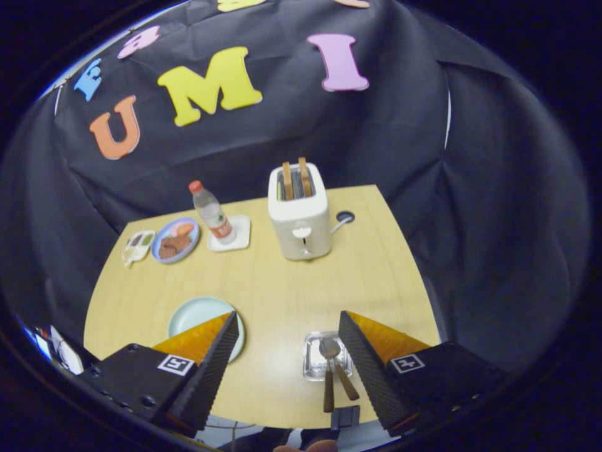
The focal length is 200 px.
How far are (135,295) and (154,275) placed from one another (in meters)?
0.111

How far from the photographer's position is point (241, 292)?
0.441m

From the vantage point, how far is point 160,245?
56.4cm

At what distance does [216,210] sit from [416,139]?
75.2 centimetres

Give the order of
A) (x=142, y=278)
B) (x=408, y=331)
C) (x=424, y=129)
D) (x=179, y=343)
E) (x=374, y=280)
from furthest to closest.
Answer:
(x=424, y=129) → (x=142, y=278) → (x=374, y=280) → (x=408, y=331) → (x=179, y=343)

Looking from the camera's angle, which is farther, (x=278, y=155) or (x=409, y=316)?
(x=278, y=155)

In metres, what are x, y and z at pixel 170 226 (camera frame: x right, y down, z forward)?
(-0.474, 0.002, 0.629)

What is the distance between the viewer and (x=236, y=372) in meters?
0.289

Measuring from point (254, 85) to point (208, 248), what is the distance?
0.625m

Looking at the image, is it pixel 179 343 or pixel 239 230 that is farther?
pixel 239 230

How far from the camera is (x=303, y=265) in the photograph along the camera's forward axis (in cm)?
48.4

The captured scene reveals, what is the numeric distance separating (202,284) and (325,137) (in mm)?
659

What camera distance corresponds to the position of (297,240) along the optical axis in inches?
16.71

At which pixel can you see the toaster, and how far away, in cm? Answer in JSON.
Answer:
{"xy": [299, 216], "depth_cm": 38.2}

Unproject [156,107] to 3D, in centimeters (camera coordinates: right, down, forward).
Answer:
(-53.0, -51.7, 46.9)

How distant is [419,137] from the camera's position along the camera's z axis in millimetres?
599

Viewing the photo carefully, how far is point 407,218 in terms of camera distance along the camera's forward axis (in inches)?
35.35

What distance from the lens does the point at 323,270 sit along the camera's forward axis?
465mm
